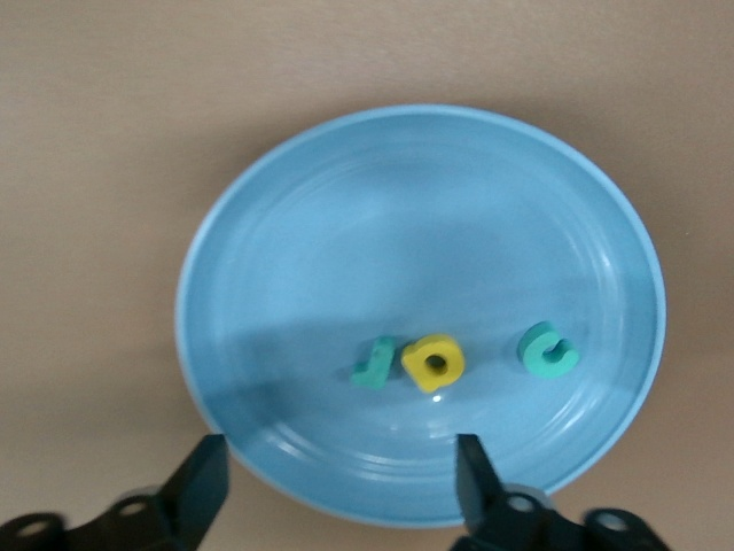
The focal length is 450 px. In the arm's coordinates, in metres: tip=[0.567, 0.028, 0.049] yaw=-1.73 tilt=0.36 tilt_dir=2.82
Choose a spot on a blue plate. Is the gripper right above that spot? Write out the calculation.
Blue plate: pixel (406, 223)
Spot straight below the gripper: (353, 373)
Offset right in the picture ≈ 0.024 m
Offset up in the picture ≈ 0.070 m
Picture right, in the arm's axes = (cos(yaw), sin(yaw)) = (cos(-1.73), sin(-1.73)) = (-0.159, -0.987)
Picture up, in the arm's axes = (-sin(yaw), cos(yaw)) = (0.987, -0.159)
Move = offset right × picture right + offset up × picture up = 0.024 × (-0.159, -0.987) + 0.070 × (0.987, -0.159) = (0.065, -0.035) m
Target = tip + move = (0.567, 0.028) + (0.065, -0.035) = (0.632, -0.007) m
Length of the move = √(0.065² + (-0.035)²) = 0.074 m
Lined up (within 0.02 m)? 0.074 ≥ 0.02, so no
